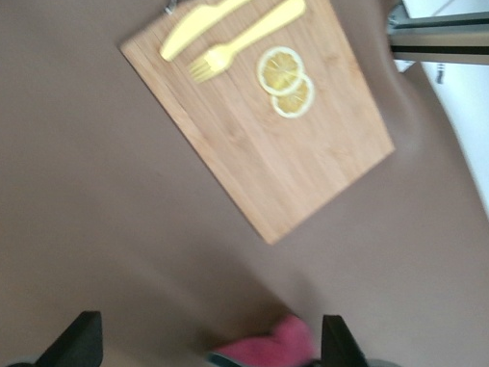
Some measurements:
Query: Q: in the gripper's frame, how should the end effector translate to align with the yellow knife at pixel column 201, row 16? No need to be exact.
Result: 3 cm to the left and 24 cm up to line up with the yellow knife at pixel column 201, row 16.
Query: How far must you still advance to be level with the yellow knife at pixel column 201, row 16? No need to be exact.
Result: 27 cm or so.
